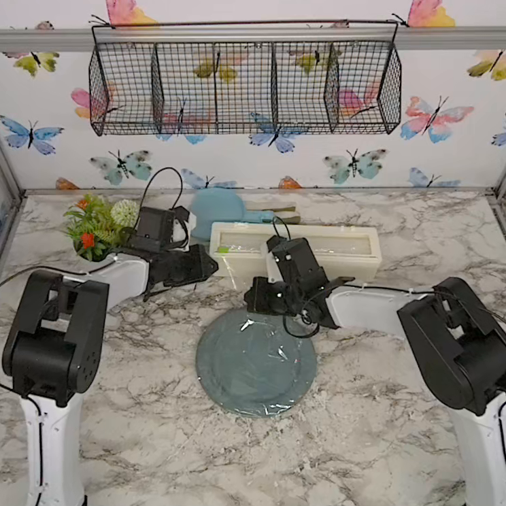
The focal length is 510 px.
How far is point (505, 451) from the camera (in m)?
0.60
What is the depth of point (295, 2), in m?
0.92
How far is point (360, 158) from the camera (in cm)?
121.3
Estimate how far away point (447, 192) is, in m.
1.24
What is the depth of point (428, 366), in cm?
58.2
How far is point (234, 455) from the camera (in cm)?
84.9
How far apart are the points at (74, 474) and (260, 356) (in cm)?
38.7
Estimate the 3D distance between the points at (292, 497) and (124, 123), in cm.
73.0
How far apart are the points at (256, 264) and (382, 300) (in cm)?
38.5
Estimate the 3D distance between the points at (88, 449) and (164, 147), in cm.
65.2
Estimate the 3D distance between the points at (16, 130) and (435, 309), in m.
0.95
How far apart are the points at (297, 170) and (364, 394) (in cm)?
54.9
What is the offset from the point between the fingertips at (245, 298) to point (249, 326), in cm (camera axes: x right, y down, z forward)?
0.8, 4.8, -5.3
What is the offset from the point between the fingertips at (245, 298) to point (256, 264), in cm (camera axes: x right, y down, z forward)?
2.3, -6.8, -0.9
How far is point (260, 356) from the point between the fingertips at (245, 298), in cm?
13.3
